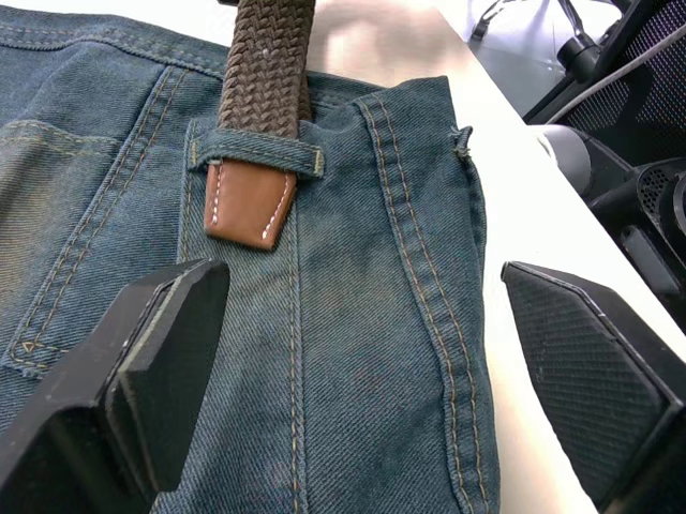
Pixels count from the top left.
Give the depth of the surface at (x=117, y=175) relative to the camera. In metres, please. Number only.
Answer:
0.157
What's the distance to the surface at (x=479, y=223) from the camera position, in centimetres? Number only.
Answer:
16.7
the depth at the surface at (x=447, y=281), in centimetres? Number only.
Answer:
14.9
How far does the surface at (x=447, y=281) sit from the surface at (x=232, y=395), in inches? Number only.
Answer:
3.2
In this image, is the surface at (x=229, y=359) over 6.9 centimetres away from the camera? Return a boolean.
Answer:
true
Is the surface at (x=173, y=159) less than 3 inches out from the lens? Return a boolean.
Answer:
false
